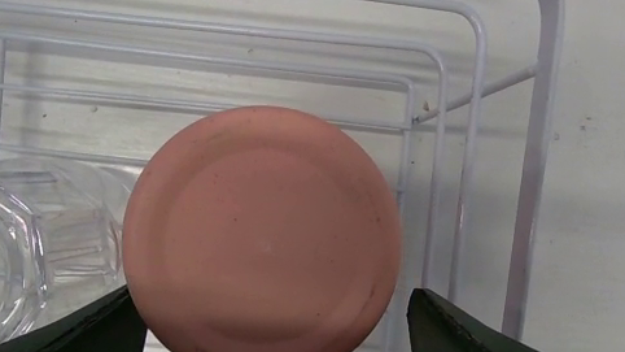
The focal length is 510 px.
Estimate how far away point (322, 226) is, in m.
0.106
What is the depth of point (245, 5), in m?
0.251
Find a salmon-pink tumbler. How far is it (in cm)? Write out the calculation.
Pixel: (262, 240)
Opposite edges: (123, 245), (400, 245)
Apparent span = 400 − 123 = 277 px
Actual span ≈ 5.8 cm
Depth = focal length × actual span ÷ apparent span = 510 × 5.8 ÷ 277 = 10.7 cm
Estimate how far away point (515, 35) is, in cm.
25.3
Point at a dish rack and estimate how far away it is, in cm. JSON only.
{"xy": [540, 117], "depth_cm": 14.5}
